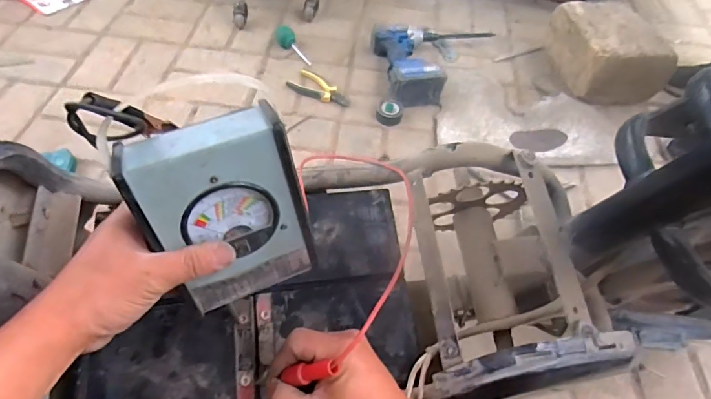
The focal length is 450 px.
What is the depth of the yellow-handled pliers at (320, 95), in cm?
99.2
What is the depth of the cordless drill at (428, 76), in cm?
104.9
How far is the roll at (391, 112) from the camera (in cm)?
95.7
